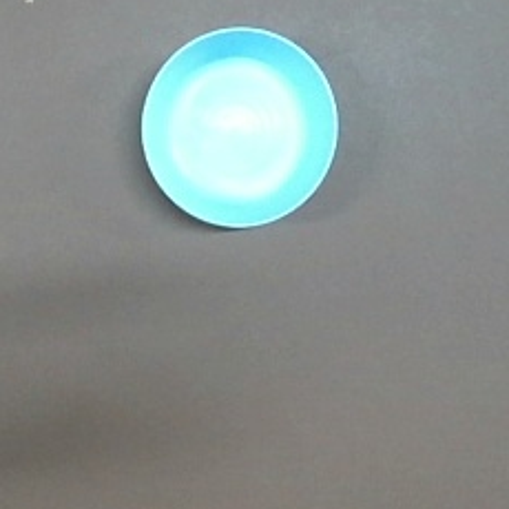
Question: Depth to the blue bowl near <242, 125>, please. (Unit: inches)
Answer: 22.1 in

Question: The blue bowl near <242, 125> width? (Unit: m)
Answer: 0.127 m

